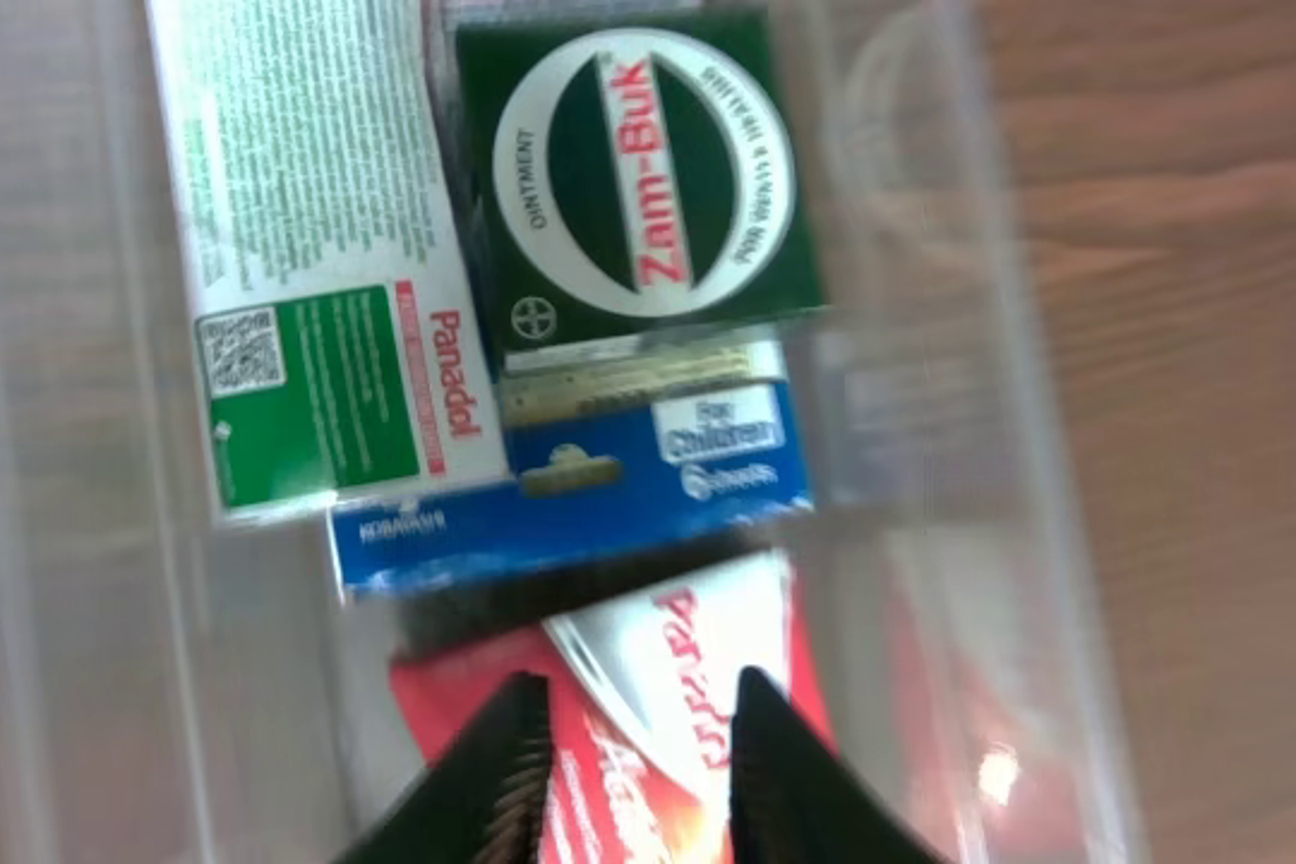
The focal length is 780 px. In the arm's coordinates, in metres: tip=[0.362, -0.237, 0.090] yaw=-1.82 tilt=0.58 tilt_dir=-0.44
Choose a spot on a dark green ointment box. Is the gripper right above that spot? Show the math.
Dark green ointment box: at (632, 147)
Spot straight below the gripper: (579, 641)
Error right in the picture ≈ 0.006 m
Error up in the picture ≈ 0.089 m
Picture right, in the arm's axes = (cos(yaw), sin(yaw)) = (cos(-1.82), sin(-1.82)) = (-0.247, -0.969)
Picture up, in the arm's axes = (-sin(yaw), cos(yaw)) = (0.969, -0.247)
Move = error right × picture right + error up × picture up = 0.006 × (-0.247, -0.969) + 0.089 × (0.969, -0.247) = (0.085, -0.028) m
Target = tip + move = (0.362, -0.237) + (0.085, -0.028) = (0.447, -0.265) m
Length of the move = √(0.085² + (-0.028)²) = 0.089 m
Lined up (within 0.02 m)? 0.089 ≥ 0.02, so no
